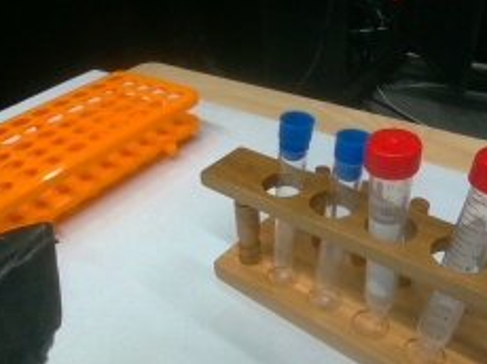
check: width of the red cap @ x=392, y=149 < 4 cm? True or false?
true
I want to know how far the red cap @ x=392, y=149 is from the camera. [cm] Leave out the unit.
17.0
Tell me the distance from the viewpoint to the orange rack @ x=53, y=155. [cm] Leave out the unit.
36.6
